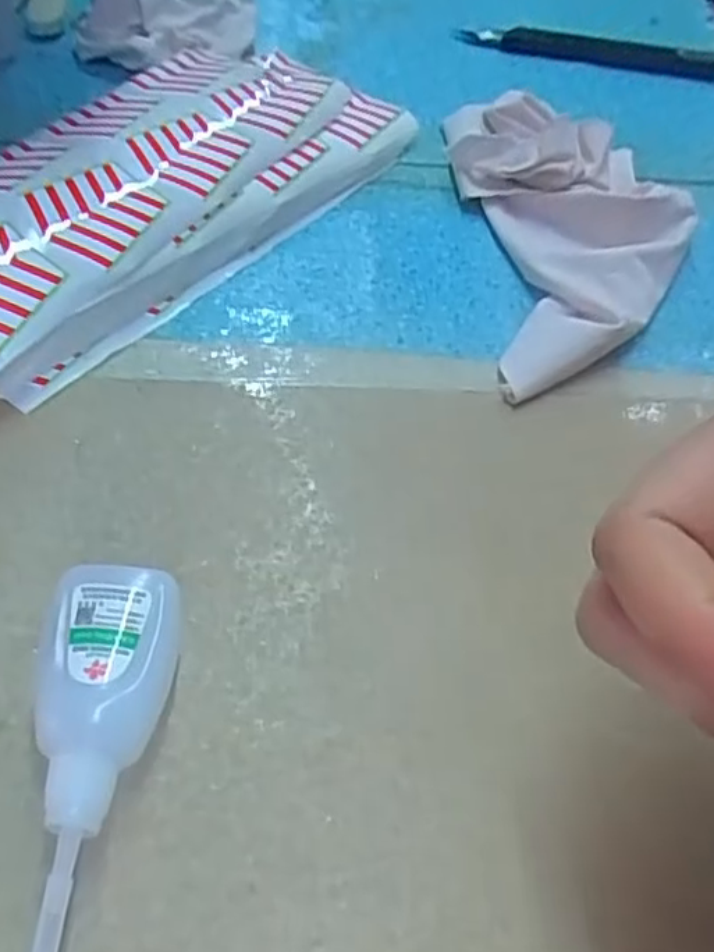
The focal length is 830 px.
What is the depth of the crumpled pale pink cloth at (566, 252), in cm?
33.2
